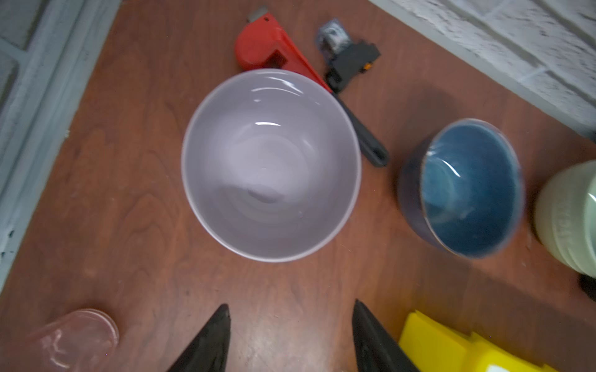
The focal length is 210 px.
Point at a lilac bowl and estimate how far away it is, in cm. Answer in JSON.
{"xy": [271, 164], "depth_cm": 24.3}
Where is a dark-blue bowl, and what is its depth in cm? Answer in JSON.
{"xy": [467, 190], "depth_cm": 28.5}
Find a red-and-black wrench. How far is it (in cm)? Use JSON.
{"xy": [277, 54], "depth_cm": 23.2}
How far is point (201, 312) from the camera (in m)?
0.23
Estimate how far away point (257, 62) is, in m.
0.23
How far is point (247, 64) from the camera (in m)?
0.23
